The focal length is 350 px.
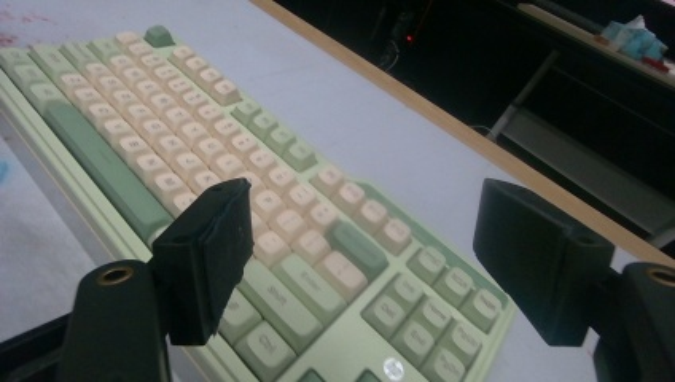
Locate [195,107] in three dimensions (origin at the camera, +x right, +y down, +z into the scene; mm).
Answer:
(-101, -59, 246)

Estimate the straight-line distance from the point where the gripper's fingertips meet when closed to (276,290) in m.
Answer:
0.081

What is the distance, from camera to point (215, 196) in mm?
87

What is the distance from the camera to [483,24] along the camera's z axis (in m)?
1.444

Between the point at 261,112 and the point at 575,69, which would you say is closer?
the point at 261,112

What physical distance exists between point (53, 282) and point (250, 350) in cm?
10.7

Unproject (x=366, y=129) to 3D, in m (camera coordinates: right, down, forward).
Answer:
(0.031, -0.064, 0.361)

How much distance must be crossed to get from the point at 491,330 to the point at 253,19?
1.521 ft

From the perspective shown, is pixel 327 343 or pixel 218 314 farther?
pixel 327 343

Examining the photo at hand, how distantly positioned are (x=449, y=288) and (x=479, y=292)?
0.018m

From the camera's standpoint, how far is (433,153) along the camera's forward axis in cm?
36.9

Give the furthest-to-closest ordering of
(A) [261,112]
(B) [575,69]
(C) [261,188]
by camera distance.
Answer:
(B) [575,69]
(A) [261,112]
(C) [261,188]

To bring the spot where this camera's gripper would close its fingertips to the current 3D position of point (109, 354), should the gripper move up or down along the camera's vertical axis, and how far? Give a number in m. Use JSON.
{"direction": "down", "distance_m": 0.017}

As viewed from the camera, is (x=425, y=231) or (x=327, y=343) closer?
(x=327, y=343)

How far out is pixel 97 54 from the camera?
264mm

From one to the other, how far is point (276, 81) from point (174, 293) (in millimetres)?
335

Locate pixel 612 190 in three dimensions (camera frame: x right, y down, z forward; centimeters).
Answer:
(108.2, -0.2, 134.9)

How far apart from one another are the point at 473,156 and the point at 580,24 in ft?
3.148

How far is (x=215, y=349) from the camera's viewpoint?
0.496 feet

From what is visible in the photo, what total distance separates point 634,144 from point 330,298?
1.557m

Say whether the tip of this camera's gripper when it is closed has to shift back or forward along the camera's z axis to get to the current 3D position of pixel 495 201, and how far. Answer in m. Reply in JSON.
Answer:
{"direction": "back", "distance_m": 0.021}

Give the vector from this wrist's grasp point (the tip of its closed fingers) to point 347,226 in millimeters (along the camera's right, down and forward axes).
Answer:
(-2, 15, 94)

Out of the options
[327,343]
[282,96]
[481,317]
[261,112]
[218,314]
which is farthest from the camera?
[282,96]

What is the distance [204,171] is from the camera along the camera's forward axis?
0.698ft

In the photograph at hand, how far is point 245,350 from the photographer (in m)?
0.150

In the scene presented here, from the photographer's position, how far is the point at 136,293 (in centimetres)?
6.1

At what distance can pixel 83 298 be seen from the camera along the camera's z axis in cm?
6.0
